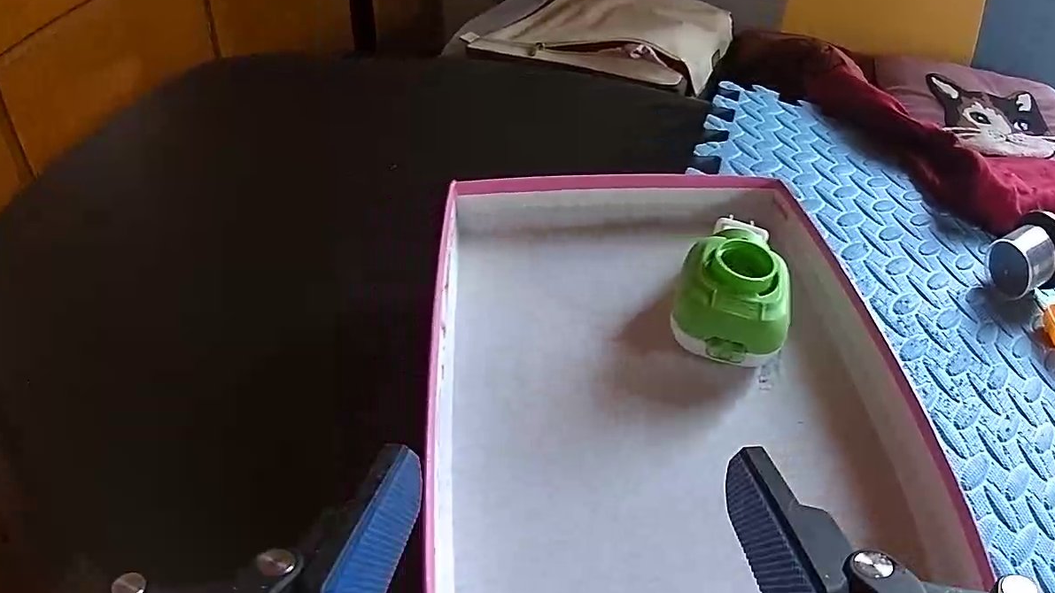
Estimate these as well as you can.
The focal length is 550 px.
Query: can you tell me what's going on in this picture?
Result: a gripper is held over a shallow white box with a pink rim that has a green and white plug-in device in it, with a dark table, a blue foam mat and a cat-print cushion around it.
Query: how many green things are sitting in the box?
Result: just one
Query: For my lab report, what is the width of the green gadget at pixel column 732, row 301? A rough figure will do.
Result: Roughly 5 cm.
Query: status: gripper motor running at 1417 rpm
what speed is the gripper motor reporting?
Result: 1417 rpm
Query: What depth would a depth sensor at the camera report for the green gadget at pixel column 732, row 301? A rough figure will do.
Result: Roughly 21 cm.
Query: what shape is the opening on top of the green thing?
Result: it's round.
